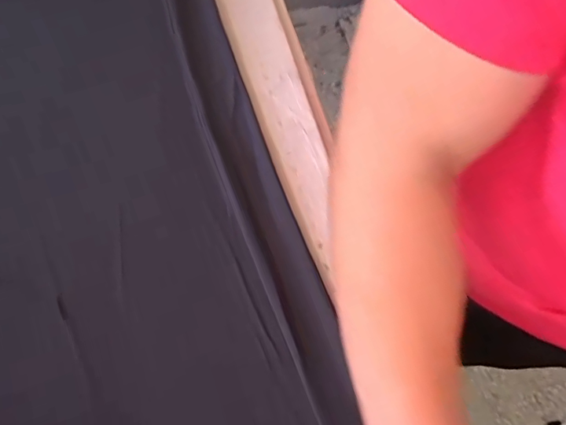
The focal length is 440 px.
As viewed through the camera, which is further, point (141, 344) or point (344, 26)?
point (344, 26)

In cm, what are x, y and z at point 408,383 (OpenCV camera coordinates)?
(7.4, 10.4, 30.1)

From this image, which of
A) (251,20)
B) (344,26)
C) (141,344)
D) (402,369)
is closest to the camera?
(402,369)

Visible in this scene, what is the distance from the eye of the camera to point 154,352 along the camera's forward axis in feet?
1.27

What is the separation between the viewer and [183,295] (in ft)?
1.33

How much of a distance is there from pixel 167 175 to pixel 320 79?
1296mm

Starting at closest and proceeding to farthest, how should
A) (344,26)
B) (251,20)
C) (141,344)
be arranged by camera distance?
(141,344), (251,20), (344,26)

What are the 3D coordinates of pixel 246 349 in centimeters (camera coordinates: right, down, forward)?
(-3.6, 11.7, 39.9)

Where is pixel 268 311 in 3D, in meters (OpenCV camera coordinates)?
(-0.017, 0.087, 0.409)

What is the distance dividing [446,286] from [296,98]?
289 millimetres

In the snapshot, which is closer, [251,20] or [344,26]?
[251,20]

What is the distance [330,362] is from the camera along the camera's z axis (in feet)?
1.28

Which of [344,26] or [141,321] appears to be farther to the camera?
[344,26]

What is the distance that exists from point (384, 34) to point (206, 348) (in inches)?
11.58

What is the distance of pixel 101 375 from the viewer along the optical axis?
0.37 m

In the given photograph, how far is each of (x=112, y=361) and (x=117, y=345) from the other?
0.044 feet

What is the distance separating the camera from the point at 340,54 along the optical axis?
1.64 meters

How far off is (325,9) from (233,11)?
1276 millimetres

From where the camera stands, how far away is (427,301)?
292 mm

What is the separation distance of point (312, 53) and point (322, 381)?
146.7 centimetres

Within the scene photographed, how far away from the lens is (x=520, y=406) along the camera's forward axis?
1265 mm

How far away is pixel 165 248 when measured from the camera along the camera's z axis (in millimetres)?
412

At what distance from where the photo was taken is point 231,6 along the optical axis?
1.836 ft
